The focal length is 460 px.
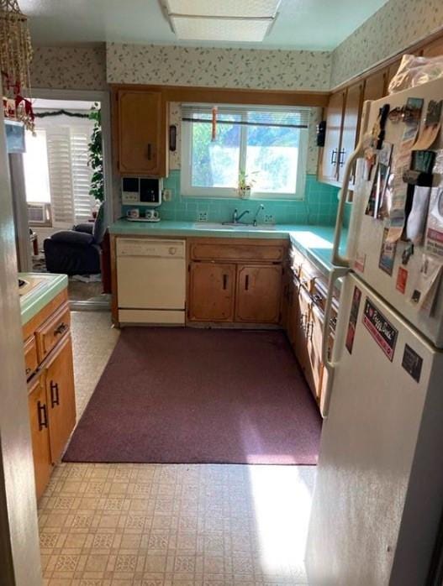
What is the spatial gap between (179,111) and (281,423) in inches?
119

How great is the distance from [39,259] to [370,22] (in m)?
5.13

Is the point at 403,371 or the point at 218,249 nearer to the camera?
the point at 403,371

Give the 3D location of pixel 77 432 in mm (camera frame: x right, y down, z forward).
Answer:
(-822, 801, 2627)

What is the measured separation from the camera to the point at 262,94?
13.3 feet

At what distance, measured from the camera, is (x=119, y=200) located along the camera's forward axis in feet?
14.5

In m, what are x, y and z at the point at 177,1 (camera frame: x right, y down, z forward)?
(-0.25, -1.67, 2.62)

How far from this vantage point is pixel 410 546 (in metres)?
0.98

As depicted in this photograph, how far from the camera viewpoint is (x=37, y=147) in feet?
23.2

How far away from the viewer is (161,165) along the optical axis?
4.09 m

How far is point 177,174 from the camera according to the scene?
4461 mm

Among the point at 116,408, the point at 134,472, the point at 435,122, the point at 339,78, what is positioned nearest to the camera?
the point at 435,122

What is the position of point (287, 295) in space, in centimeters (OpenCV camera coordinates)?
(58, 2, 404)

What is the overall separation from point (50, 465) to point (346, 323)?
1.57m

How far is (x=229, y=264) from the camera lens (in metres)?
4.08

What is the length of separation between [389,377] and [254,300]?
309 cm

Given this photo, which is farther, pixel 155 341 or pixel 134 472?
pixel 155 341

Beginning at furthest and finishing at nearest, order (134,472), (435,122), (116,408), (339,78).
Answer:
(339,78), (116,408), (134,472), (435,122)

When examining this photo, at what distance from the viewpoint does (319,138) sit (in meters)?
4.19

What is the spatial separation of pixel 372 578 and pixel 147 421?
1838mm

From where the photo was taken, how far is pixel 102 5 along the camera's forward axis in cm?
298

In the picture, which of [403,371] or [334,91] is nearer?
[403,371]

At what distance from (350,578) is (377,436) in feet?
1.45
